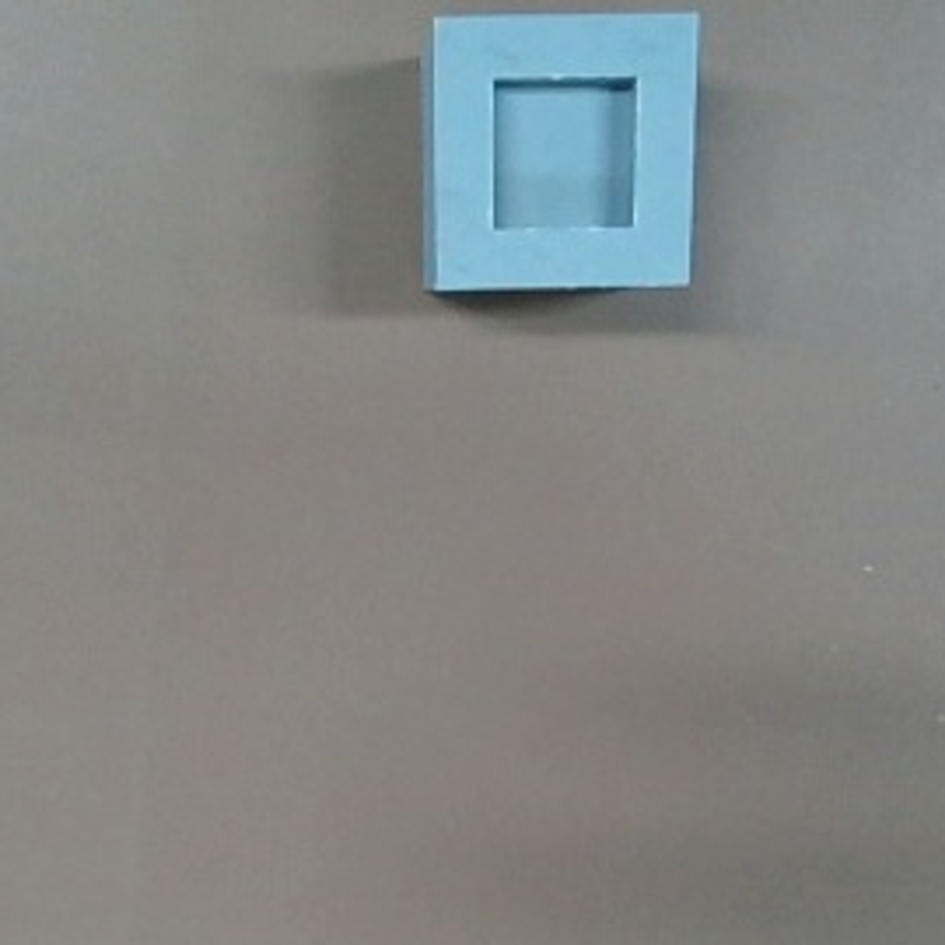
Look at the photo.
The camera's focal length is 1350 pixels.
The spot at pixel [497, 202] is 7 centimeters above the table.
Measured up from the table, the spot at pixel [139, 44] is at 0 centimeters.
